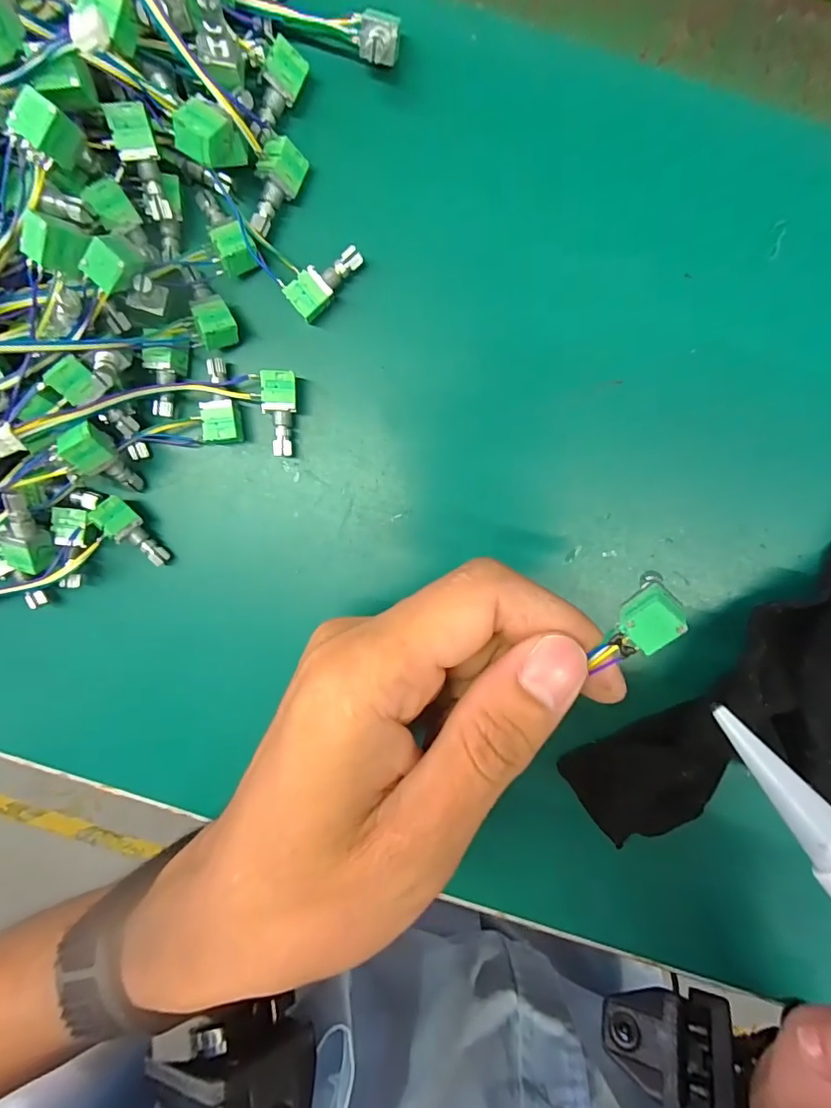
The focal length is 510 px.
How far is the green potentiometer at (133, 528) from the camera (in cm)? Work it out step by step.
Edges: (98, 502), (162, 566)
Actual size ≈ 3.2 cm
Apparent size = √((162 - 98)² + (566 - 502)²) = 91 px
Distance = focal length · actual size / apparent size = 510 · 3.2 / 91 = 17.9 cm
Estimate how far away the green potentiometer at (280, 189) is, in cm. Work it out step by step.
Edges: (290, 140), (255, 232)
Actual size ≈ 3.3 cm
Apparent size = √((290 - 255)² + (232 - 140)²) = 98 px
Distance = focal length · actual size / apparent size = 510 · 3.3 / 98 = 17.2 cm
